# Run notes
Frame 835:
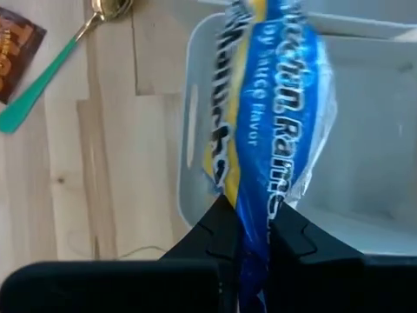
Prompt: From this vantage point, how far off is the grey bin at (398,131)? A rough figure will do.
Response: 24 centimeters from the camera.

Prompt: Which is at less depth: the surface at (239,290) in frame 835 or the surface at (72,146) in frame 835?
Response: The surface at (239,290) in frame 835 is nearer the lens.

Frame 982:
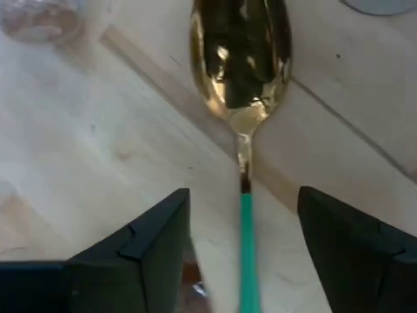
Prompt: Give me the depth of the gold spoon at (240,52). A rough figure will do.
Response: Approximately 11 centimeters.

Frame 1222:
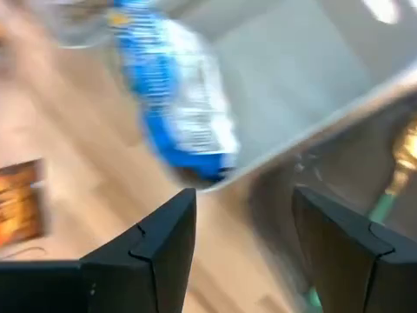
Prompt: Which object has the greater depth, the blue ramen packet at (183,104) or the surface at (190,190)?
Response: The blue ramen packet at (183,104) is the farther one.

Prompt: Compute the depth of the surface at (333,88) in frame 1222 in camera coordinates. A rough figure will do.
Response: The surface at (333,88) in frame 1222 sits about 25 centimeters away.

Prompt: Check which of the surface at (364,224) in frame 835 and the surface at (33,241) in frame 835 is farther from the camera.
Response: The surface at (33,241) in frame 835 is deeper.

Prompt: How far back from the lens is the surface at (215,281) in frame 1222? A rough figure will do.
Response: About 25 centimeters from the camera.

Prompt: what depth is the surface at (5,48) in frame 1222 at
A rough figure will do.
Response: The camera is 31 centimeters from the surface at (5,48) in frame 1222.

